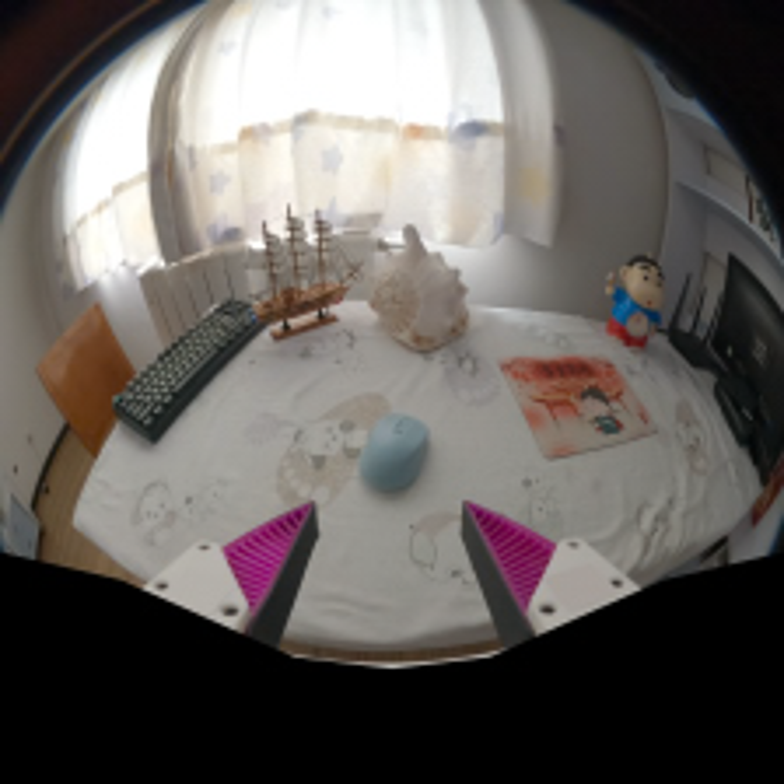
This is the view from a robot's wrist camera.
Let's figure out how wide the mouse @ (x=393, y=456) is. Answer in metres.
0.059 m
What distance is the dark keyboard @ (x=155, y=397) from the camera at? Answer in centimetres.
34.5 cm
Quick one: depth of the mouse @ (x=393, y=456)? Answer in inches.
12.0 in
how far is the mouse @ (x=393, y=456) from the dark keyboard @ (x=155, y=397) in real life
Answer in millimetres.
353 mm
